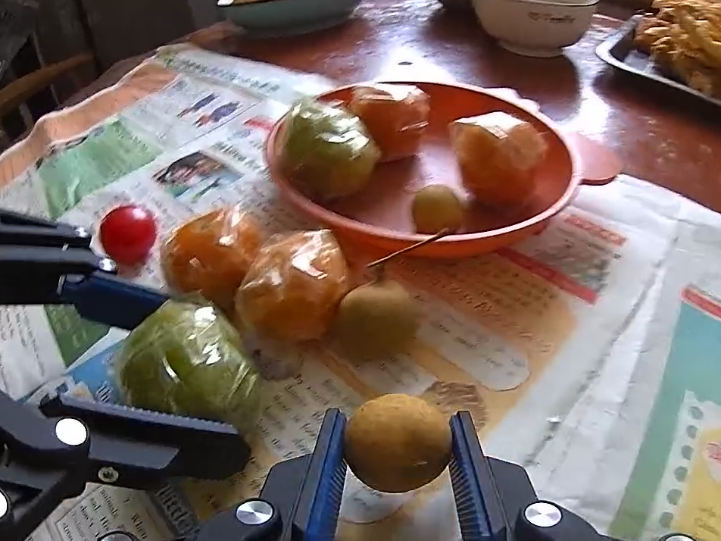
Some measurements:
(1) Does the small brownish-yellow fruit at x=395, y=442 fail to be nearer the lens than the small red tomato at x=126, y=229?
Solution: no
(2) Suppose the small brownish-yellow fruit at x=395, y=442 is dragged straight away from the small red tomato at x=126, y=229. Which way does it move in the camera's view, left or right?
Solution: right
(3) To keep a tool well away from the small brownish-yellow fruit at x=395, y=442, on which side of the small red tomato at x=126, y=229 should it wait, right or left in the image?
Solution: left
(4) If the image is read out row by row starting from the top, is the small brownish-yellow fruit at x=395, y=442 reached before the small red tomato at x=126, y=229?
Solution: no
